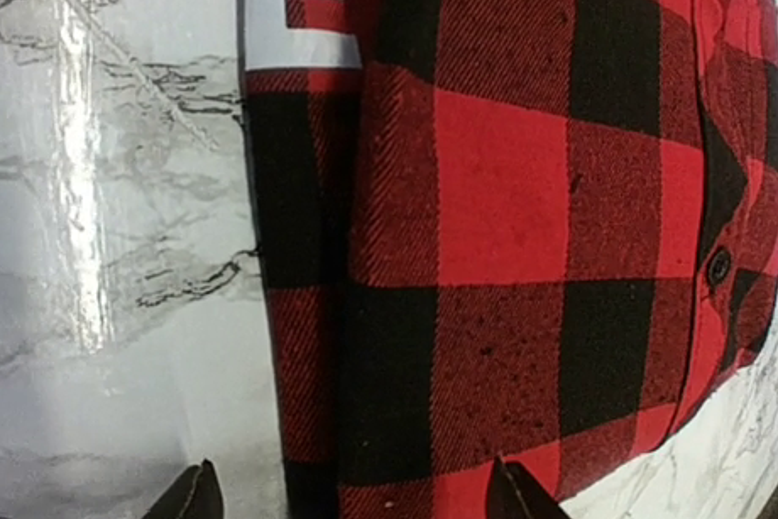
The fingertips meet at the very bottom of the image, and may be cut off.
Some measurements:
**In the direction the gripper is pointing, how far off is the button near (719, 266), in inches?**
2.9 inches

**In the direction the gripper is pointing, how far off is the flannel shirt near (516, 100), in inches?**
2.1 inches

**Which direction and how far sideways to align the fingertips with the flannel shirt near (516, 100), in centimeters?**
3.5 centimeters to the right

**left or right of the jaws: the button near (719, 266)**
right

